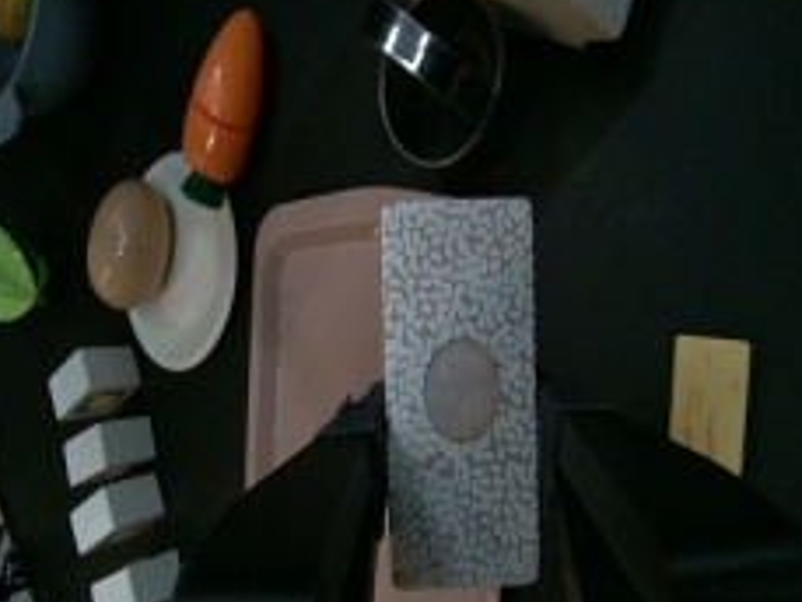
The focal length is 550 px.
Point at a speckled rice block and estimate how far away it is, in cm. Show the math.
Pixel: (464, 383)
Endpoints: (390, 395), (533, 390)
Span in pixels = √((533 − 390)² + (395 − 390)²) = 143 px
Physical span ≈ 3.2 cm
Distance from the camera = focal length × physical span / span in pixels = 550 × 3.2 / 143 = 12.3 cm
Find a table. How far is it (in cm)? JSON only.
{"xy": [772, 173], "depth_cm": 21.4}
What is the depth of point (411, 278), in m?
0.123
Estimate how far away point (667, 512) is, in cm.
7.9
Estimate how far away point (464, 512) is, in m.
0.123
